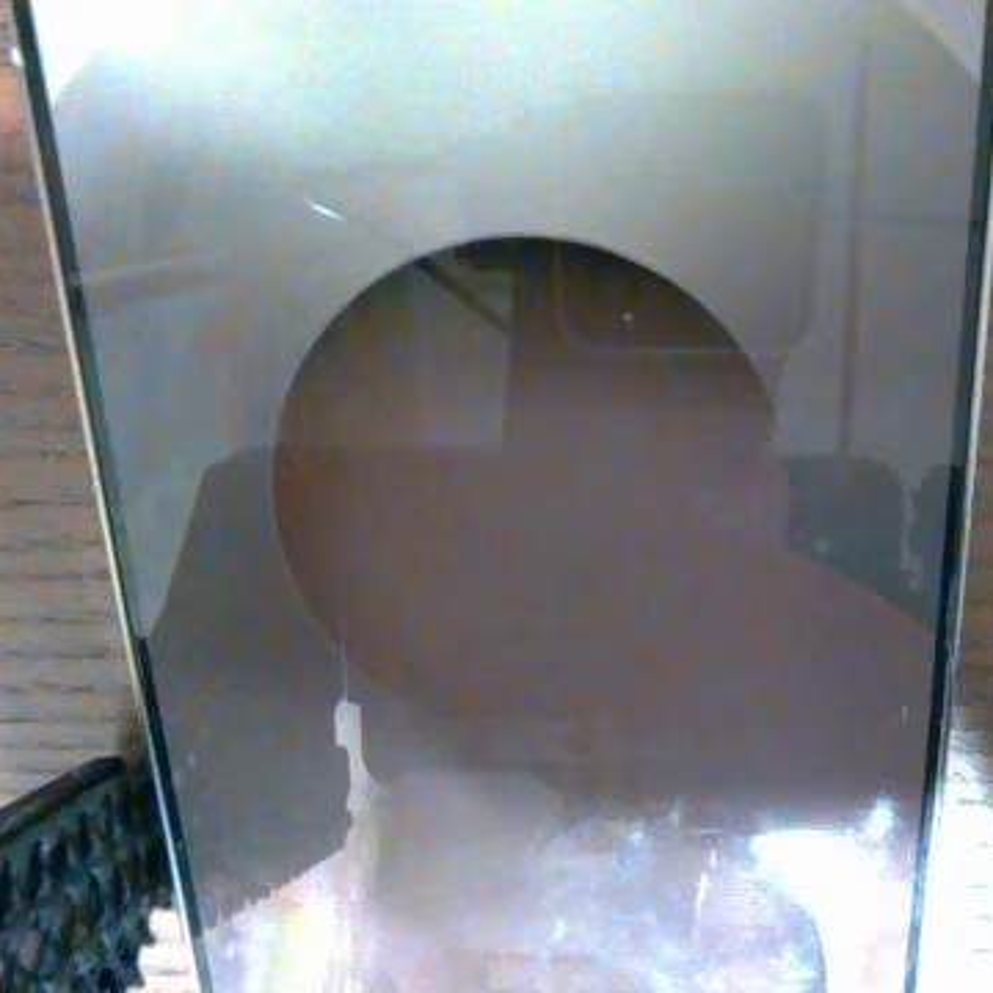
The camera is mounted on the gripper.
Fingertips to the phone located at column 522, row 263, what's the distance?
58 mm
